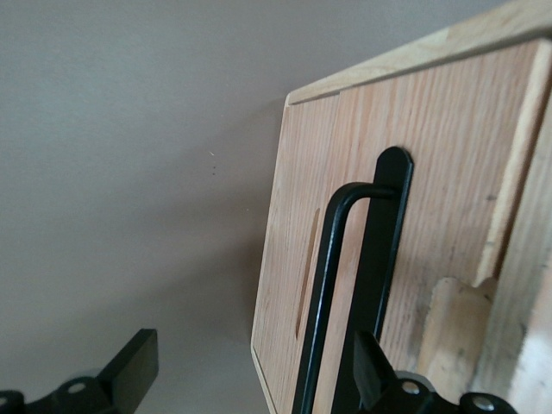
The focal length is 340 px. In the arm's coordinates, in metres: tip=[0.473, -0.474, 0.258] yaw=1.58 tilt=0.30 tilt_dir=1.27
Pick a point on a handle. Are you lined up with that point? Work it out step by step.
Handle: at (331, 284)
Going straight down, the gripper lands at: (205, 204)
Gap right in the picture ≈ 0.037 m
Gap up in the picture ≈ 0.017 m, after correcting for the viewing angle (in raw pixels, the point is below the landing spot)
Picture right, in the arm's axes = (cos(yaw), sin(yaw)) = (cos(1.58), sin(1.58)) = (-0.009, 1.000)
Picture up, in the arm's axes = (-sin(yaw), cos(yaw)) = (-1.000, -0.009)
Move = gap right × picture right + gap up × picture up = 0.037 × (-0.009, 1.000) + 0.017 × (-1.000, -0.009) = (-0.017, 0.037) m
New position = tip + move = (0.473, -0.474) + (-0.017, 0.037) = (0.456, -0.437) m
Distance to move = √((-0.017)² + 0.037²) = 0.041 m
Lined up (within 0.02 m)? 0.041 ≥ 0.02, so no
